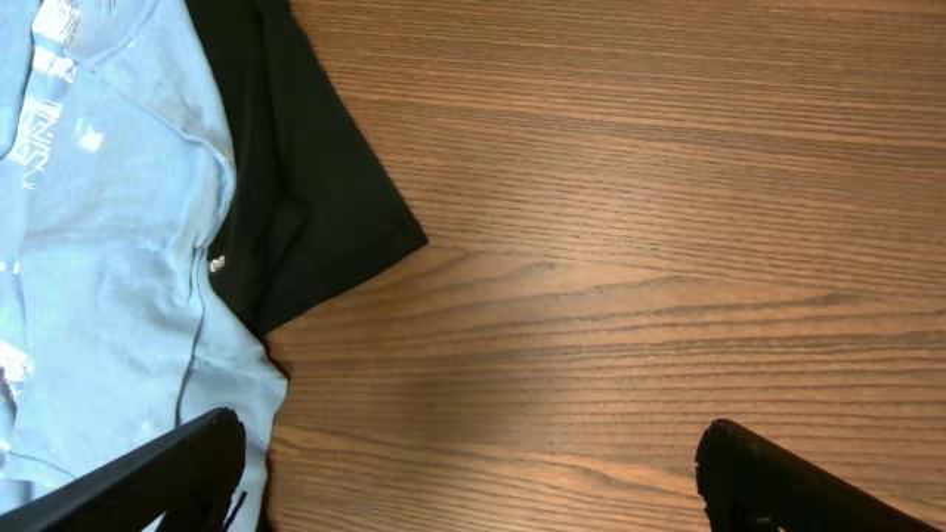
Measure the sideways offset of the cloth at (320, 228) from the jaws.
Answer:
Estimate: 0.096 meters to the left.
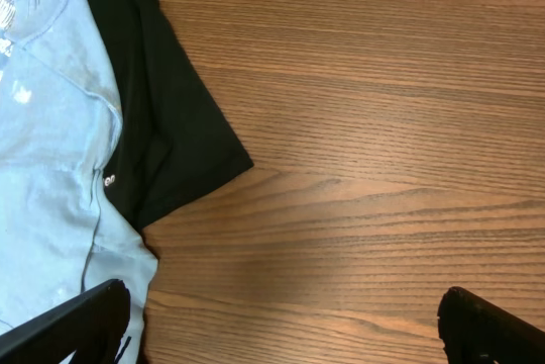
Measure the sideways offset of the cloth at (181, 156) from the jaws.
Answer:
Estimate: 0.096 meters to the left.
